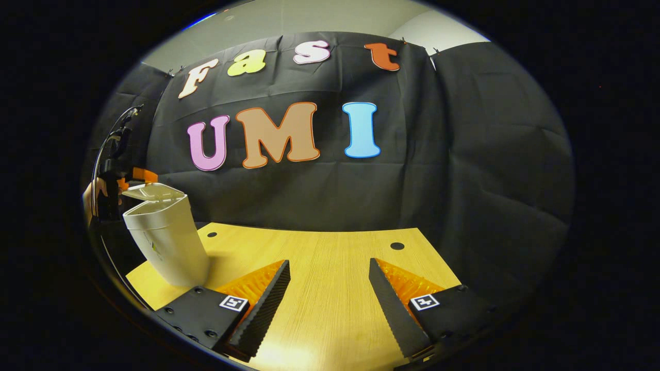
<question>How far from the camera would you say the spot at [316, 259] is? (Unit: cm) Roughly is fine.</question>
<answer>53cm</answer>
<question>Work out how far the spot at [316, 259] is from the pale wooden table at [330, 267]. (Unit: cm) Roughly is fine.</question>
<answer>6cm</answer>
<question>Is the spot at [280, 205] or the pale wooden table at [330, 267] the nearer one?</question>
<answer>the pale wooden table at [330, 267]</answer>
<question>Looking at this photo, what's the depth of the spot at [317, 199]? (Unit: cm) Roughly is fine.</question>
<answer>76cm</answer>
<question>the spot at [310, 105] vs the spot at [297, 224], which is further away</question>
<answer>the spot at [297, 224]</answer>
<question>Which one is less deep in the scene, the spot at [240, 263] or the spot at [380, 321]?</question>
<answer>the spot at [380, 321]</answer>
